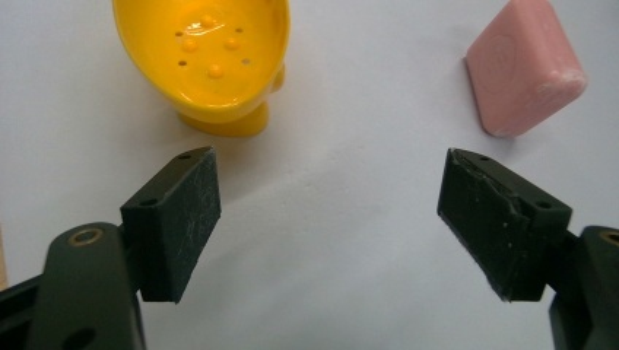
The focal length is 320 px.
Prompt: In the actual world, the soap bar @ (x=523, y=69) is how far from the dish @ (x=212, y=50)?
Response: Roughly 17.4 centimeters.

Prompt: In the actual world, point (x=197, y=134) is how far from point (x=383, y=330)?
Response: Roughly 13.3 centimeters.

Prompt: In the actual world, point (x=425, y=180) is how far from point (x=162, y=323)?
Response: Roughly 14.9 centimeters.

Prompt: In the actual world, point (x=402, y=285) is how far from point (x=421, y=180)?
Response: Roughly 6.1 centimeters.

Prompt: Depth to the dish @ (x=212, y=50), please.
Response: Looks like 16.6 centimeters.

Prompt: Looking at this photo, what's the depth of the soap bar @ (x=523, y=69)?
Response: It's roughly 18.0 centimeters from the lens.

